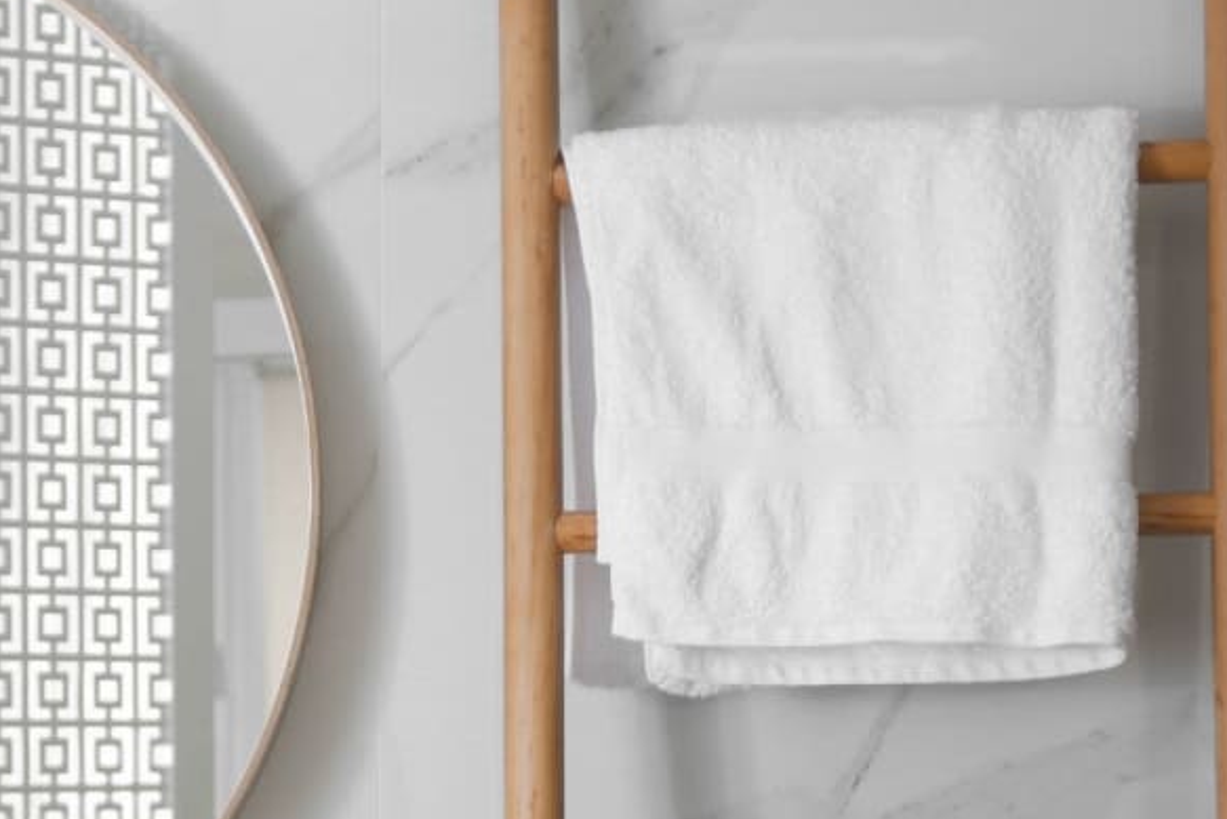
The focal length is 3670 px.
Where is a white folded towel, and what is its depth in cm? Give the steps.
Position in the image: (866, 394)
Opposite edges: (840, 116), (891, 681)
Size in pixels = √((891 − 840)² + (681 − 116)²) = 567 px
Actual size ≈ 32.7 cm
Distance = focal length × actual size / size in pixels = 3670 × 32.7 / 567 = 211.7 cm
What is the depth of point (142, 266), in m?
2.241
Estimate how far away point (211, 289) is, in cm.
224.3
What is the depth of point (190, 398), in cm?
224.2
